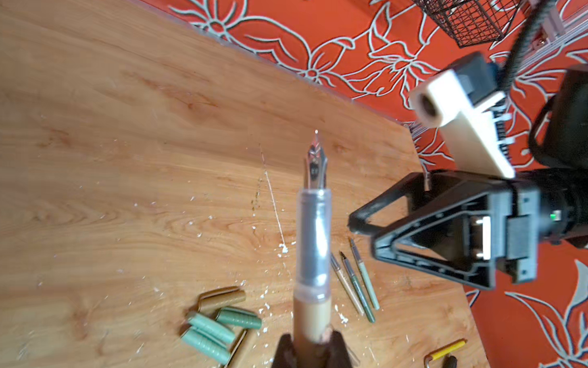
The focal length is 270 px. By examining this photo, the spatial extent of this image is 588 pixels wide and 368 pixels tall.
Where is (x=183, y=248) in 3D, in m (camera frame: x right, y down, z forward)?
(-0.134, 0.074, 0.337)

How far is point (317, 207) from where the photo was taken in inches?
3.06

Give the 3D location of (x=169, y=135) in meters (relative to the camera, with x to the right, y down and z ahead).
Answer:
(-0.170, -0.062, 0.385)

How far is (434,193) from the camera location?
230 millimetres

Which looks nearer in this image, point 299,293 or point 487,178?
point 299,293

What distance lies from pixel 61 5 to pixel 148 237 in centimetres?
30.6

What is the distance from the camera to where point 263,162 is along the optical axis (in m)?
0.46

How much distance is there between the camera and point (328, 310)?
0.08 meters

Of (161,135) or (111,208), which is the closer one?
(111,208)

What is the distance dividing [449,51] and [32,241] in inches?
32.71

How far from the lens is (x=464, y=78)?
185mm

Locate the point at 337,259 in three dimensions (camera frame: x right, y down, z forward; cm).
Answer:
(7.8, 12.4, 47.4)

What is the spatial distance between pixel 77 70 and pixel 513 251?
1.566 feet

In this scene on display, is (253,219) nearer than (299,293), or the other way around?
(299,293)

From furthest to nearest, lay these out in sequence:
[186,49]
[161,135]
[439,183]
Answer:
[186,49] > [161,135] > [439,183]

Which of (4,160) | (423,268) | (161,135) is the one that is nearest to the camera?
(423,268)

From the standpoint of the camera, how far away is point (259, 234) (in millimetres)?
404

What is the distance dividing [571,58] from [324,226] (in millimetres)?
907

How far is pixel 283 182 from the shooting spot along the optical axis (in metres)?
0.47

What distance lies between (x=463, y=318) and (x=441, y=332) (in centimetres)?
11.7

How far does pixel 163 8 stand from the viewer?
485mm

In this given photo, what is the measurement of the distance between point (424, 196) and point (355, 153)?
1.319ft

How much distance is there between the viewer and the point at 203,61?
0.47 metres
